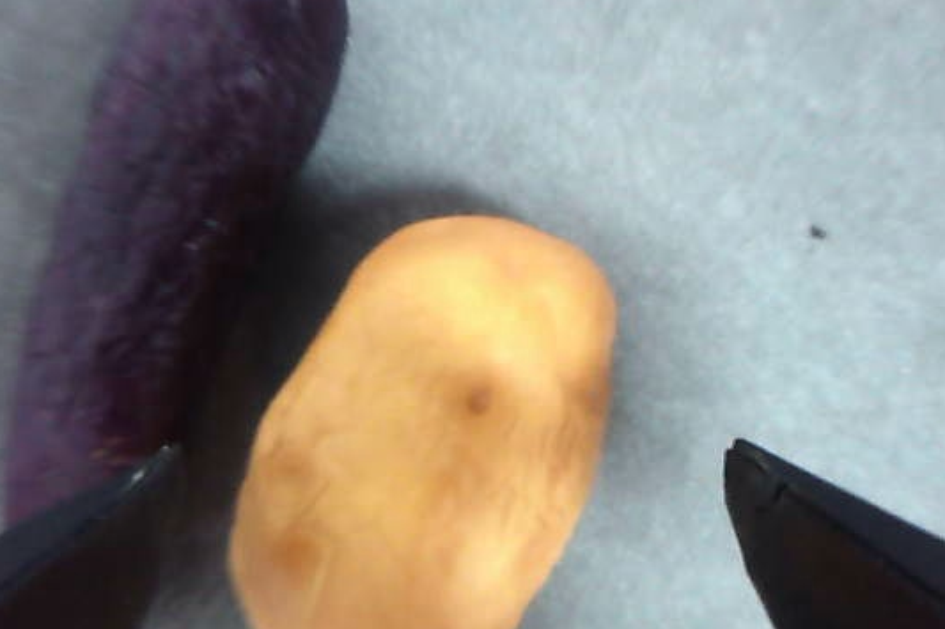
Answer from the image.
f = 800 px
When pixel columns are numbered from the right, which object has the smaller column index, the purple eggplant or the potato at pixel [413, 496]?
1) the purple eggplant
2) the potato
2

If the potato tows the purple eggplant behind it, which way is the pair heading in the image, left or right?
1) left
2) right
2

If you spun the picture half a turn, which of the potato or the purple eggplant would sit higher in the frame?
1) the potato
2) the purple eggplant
1

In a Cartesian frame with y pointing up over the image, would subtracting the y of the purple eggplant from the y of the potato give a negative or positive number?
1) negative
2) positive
1

